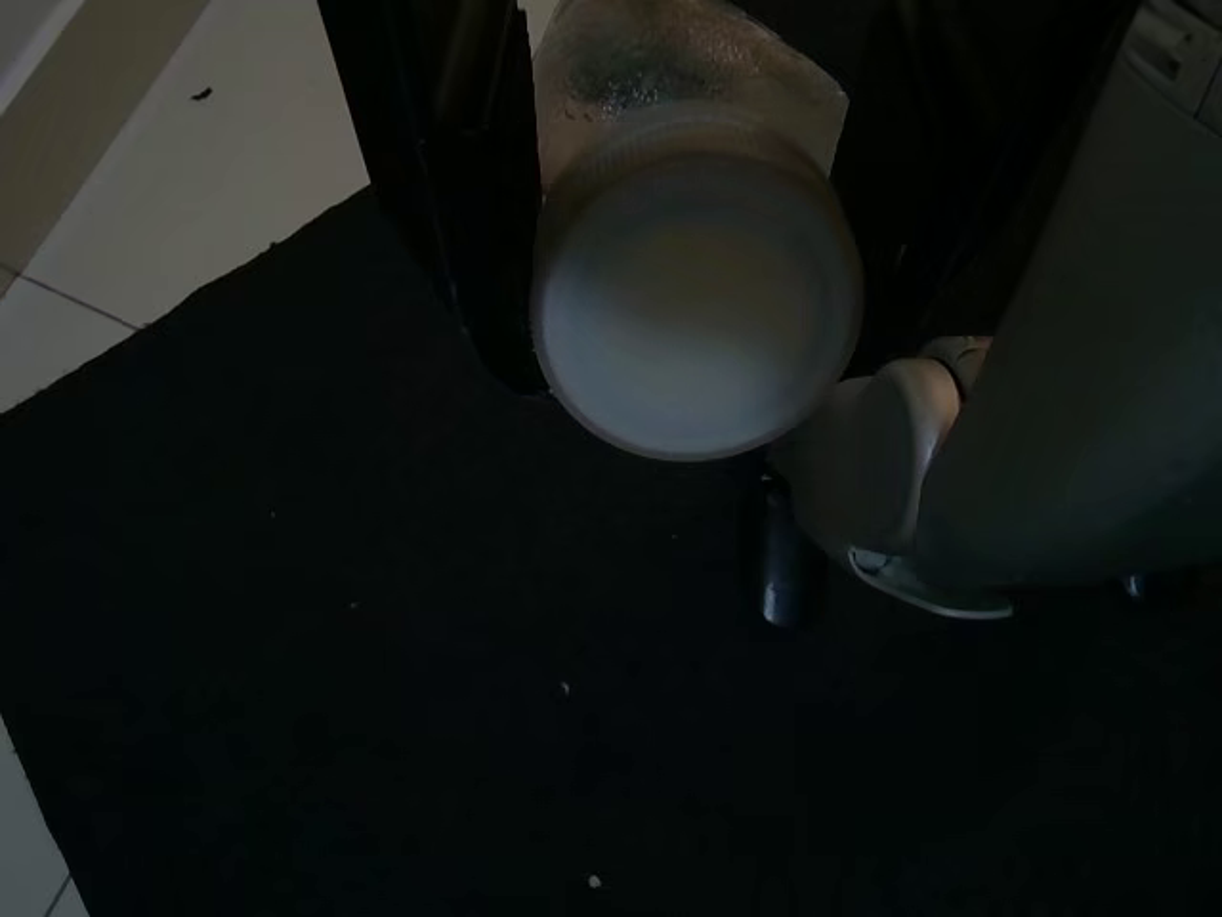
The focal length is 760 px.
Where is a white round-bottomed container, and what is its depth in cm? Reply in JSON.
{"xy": [697, 308], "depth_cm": 7.8}
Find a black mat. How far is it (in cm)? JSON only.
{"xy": [384, 633], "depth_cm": 55.8}
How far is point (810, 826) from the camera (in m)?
0.504
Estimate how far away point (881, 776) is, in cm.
50.8
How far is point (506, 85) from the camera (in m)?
0.069
